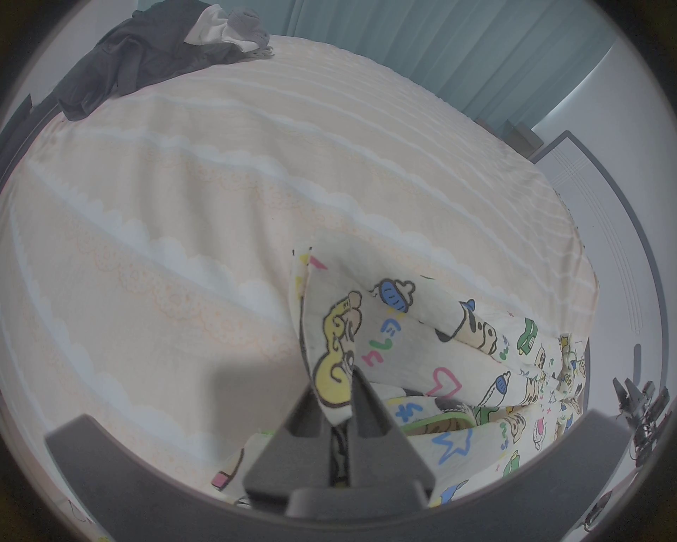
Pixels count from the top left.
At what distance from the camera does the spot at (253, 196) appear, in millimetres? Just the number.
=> 99
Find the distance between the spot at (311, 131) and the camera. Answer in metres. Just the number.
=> 0.140
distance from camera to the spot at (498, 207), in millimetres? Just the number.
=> 228
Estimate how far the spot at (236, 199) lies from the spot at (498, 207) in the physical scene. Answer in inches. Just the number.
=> 13.8
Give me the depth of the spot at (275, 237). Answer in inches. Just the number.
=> 3.7
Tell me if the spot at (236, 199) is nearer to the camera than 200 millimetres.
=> Yes.
